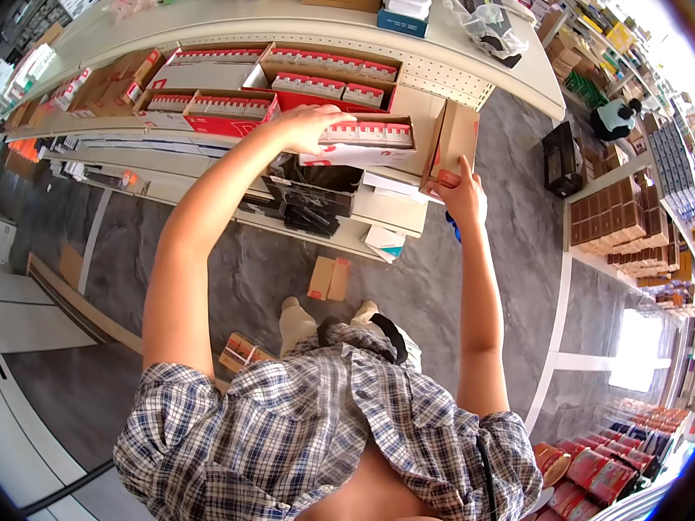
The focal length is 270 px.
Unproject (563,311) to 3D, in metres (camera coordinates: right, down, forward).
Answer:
(1.728, 0.421, 1.589)

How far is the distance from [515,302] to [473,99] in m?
1.453

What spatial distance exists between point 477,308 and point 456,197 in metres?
0.194

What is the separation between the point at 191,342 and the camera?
0.223 m

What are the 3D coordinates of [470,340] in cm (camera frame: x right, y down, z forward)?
(19.9, 12.9, 38.6)

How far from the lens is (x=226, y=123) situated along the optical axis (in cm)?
48.7

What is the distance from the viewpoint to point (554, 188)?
164.9 cm

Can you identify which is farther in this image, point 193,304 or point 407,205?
point 407,205

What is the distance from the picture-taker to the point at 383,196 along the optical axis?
0.938 meters

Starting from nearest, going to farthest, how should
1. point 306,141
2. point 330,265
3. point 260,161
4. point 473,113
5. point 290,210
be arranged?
point 260,161 < point 306,141 < point 473,113 < point 290,210 < point 330,265

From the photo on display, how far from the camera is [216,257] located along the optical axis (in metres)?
1.390

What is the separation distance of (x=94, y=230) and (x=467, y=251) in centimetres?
245.7

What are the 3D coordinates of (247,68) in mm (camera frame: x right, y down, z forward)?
(-235, -460, 487)

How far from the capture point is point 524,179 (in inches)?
66.15

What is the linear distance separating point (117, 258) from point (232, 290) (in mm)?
1119

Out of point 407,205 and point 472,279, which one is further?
point 407,205

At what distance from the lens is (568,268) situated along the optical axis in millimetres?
1633

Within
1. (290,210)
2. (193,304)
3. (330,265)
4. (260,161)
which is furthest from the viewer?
(330,265)

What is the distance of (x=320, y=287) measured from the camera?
1.376 meters

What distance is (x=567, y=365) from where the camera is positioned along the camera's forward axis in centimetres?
158.8

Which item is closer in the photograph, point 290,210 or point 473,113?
point 473,113

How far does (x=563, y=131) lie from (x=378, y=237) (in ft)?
6.008

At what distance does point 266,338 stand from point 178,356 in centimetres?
127.7
